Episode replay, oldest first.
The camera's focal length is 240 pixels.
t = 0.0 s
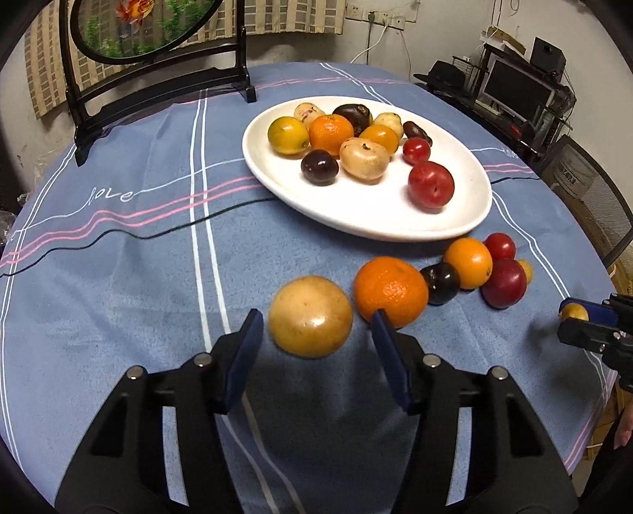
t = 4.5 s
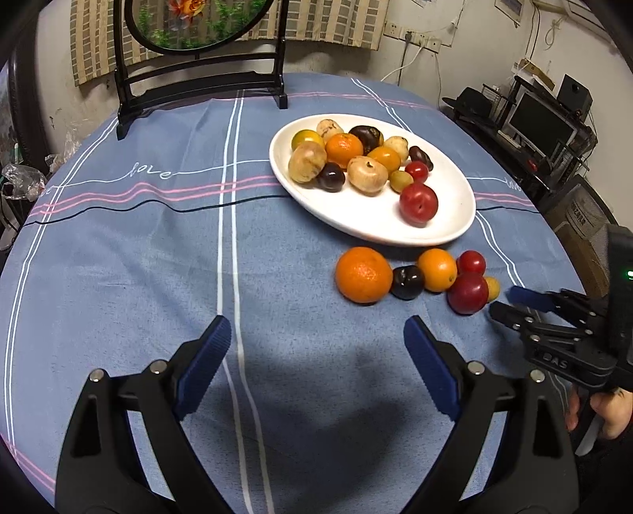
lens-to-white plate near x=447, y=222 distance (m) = 0.245
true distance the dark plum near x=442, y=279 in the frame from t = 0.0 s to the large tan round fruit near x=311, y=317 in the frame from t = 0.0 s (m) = 0.086
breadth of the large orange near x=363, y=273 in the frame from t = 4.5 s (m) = 0.044
